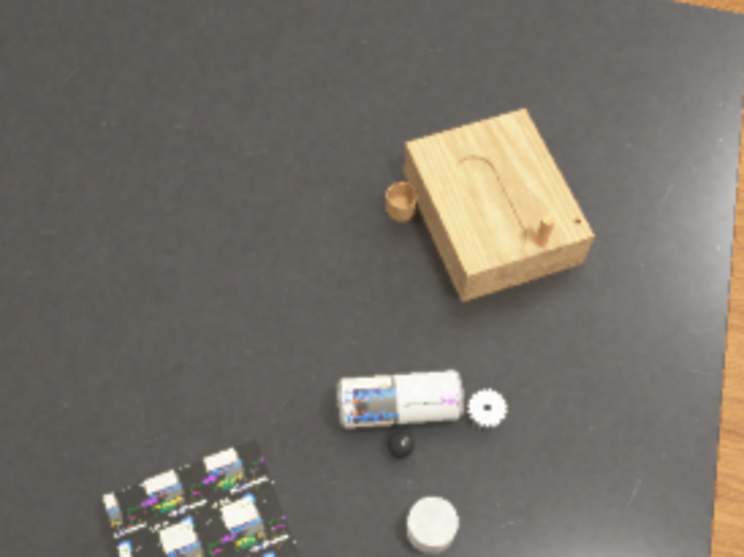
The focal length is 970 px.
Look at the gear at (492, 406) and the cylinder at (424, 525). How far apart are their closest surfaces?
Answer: approx. 4 in
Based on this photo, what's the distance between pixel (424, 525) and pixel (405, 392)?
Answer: approx. 6 in
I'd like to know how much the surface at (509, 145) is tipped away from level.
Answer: approx. 0 degrees
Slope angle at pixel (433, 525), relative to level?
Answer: approx. 1 degree
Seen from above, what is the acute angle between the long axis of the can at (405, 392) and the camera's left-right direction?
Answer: approx. 5 degrees
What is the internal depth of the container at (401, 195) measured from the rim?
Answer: approx. 1 in
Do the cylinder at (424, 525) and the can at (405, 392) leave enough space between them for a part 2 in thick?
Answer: yes
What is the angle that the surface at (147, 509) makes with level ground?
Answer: approx. 0 degrees
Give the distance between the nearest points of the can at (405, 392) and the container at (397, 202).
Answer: approx. 9 in
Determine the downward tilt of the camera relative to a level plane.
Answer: approx. 61 degrees
